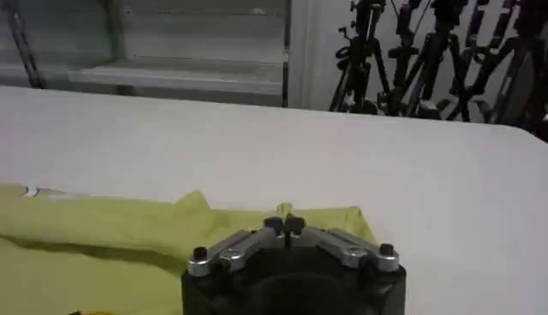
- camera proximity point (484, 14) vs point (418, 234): Point (418, 234)
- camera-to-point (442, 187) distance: 12.7 inches
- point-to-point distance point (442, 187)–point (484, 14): 46.0 inches
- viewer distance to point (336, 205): 11.4 inches
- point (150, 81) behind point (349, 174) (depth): 28.4 inches
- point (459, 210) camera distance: 11.2 inches
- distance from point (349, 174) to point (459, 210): 4.7 inches
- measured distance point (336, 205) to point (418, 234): 3.1 inches
